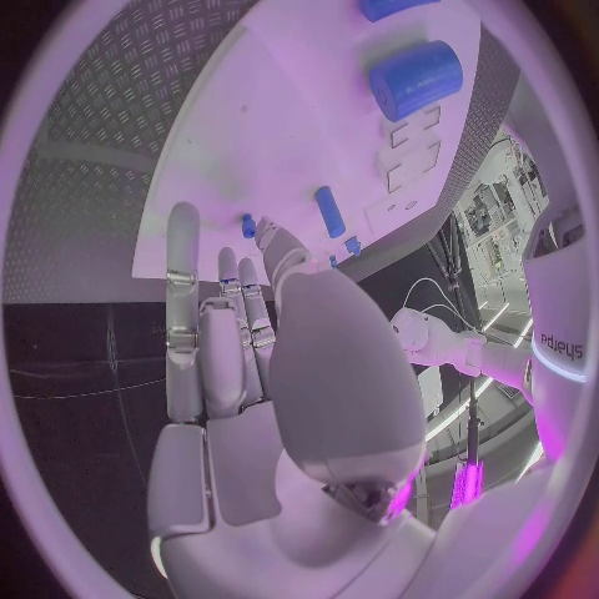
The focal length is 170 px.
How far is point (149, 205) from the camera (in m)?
0.092
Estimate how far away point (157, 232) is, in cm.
11.7
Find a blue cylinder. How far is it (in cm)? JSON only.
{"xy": [327, 205], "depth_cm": 13.8}
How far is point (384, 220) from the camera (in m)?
0.256
